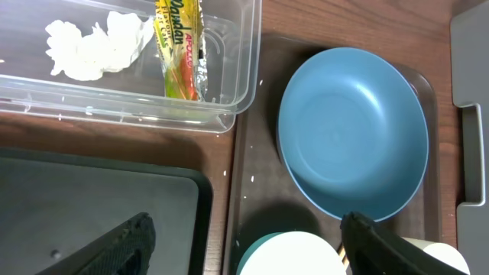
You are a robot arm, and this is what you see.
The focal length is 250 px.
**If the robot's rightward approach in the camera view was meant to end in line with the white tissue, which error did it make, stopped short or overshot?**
Overshot

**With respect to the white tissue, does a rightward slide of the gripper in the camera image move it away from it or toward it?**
Away from it

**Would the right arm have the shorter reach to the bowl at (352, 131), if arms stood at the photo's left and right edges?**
Yes

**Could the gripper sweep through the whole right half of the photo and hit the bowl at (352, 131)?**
Yes

